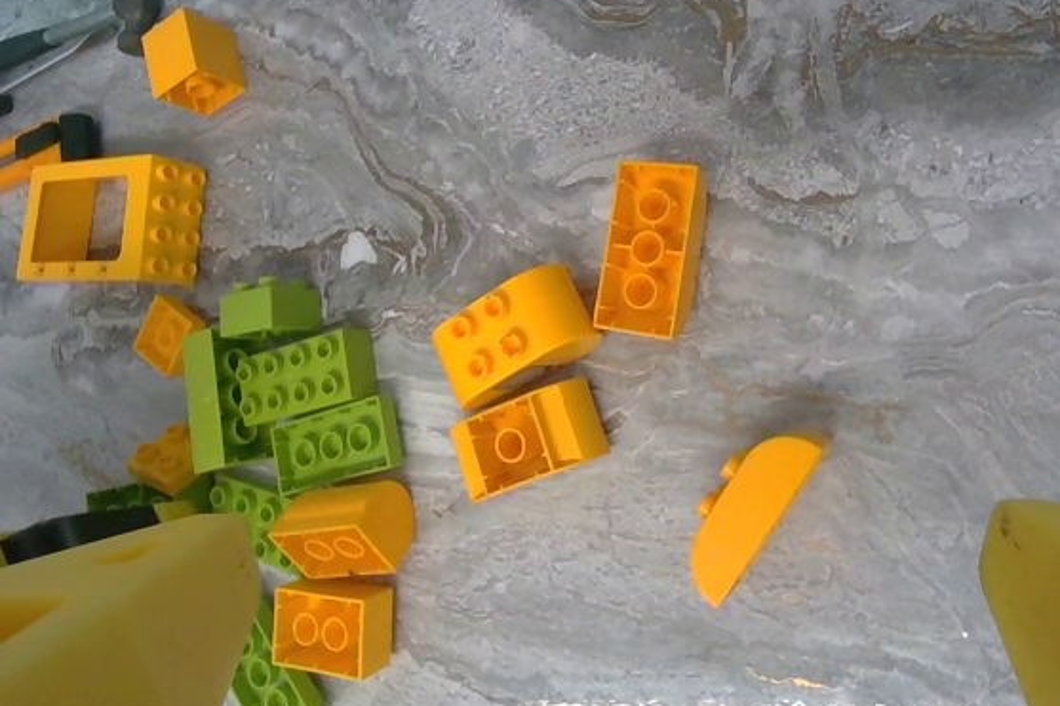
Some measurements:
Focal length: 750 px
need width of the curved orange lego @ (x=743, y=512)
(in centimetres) Close to 2.1 centimetres.
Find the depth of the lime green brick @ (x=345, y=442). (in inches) I'd estimate 13.0 inches.
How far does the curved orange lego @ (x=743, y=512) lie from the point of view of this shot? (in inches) Close to 9.5 inches.
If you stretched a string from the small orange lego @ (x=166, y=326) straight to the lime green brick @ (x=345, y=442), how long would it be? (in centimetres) About 12.9 centimetres.
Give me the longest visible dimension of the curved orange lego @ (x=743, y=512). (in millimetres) It measures roughly 57 millimetres.
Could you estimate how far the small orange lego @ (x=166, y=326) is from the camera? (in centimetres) About 37.8 centimetres from the camera.
